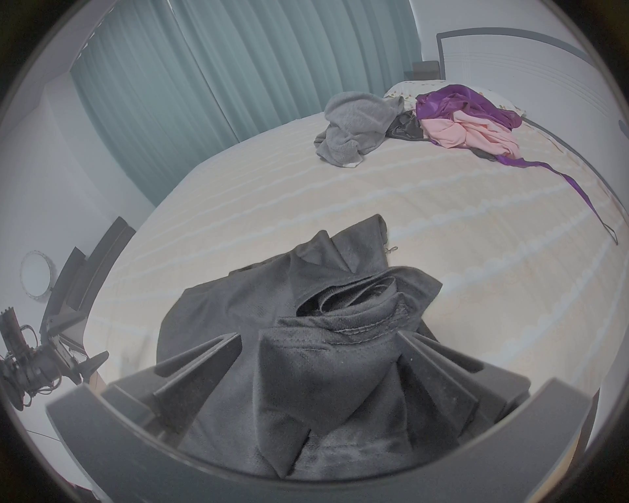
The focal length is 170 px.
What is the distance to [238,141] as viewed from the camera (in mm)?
1285

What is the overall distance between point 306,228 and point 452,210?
19.2cm

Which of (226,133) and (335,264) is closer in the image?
(335,264)

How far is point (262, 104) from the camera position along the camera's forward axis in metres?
1.069

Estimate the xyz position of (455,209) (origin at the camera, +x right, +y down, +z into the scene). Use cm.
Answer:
(17.8, -5.3, 17.3)

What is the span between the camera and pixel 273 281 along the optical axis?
0.167 metres

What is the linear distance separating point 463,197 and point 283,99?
1.489 m

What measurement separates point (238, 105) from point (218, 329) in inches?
64.76

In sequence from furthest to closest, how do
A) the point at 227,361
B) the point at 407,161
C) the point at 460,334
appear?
1. the point at 407,161
2. the point at 460,334
3. the point at 227,361

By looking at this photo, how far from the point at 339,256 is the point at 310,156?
33.8 centimetres

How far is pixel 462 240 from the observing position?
0.147 meters

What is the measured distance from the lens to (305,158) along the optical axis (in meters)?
0.395

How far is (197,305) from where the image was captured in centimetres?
17.8

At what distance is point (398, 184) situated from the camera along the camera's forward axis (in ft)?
0.758

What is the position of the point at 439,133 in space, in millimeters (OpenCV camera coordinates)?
(269, -254, 266)

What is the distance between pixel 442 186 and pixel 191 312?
1.239 feet

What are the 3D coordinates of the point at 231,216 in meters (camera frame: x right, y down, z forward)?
(-0.167, -0.072, 0.321)

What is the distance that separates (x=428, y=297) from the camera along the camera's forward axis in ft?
0.381

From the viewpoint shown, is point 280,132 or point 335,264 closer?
point 335,264

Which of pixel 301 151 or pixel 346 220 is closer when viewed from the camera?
pixel 346 220

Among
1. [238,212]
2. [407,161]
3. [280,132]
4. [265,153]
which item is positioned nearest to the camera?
[407,161]

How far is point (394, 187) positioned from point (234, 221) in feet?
0.929

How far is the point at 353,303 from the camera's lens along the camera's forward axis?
0.426ft
